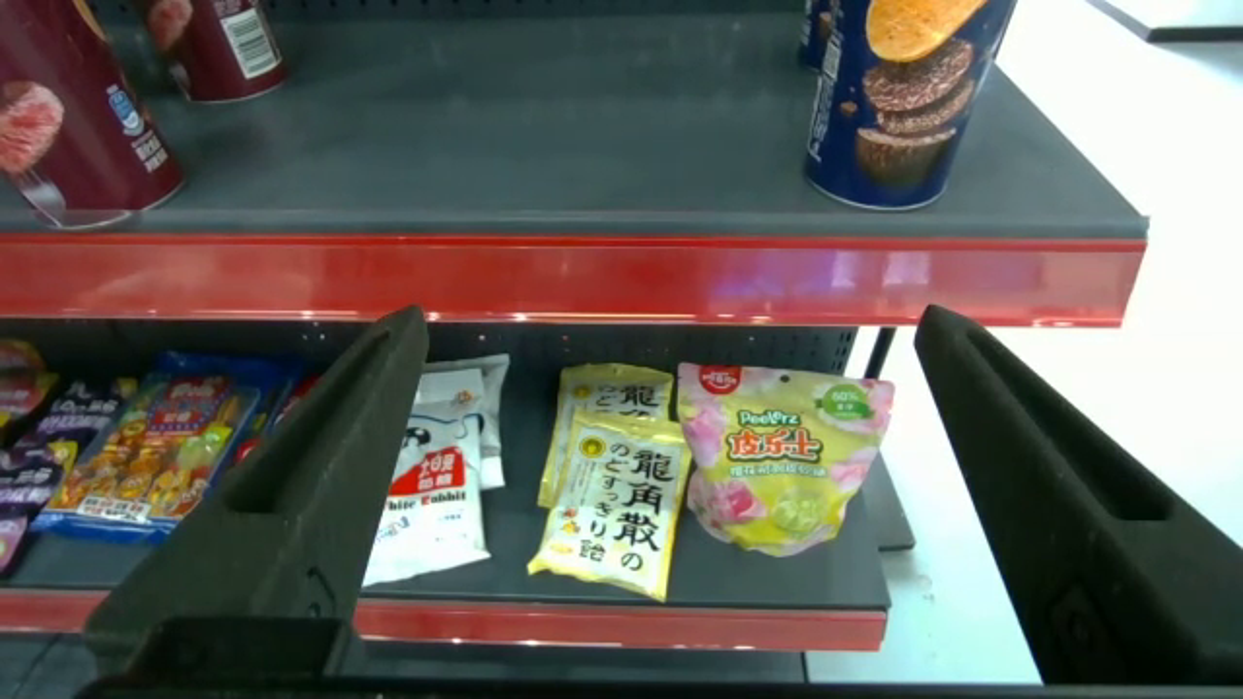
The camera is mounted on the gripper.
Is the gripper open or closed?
The gripper is open, with a wide gap between its two fingers.
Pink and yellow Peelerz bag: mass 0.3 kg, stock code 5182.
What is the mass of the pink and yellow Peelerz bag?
The bag's mass is 0.3 kg.
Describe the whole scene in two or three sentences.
A store-style shelving unit with dark grey shelves and red front edges is seen between two dark gripper fingers. The upper shelf holds cylindrical cans in dark red and dark blue, and the lower shelf holds colourful packaged sweets and snacks. The floor or surface to the right of the unit is bright white.
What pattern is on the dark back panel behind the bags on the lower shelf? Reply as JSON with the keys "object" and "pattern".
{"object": "back panel of the lower shelf", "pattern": "rows of small round holes"}
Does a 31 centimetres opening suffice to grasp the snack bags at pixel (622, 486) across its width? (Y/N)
Y.
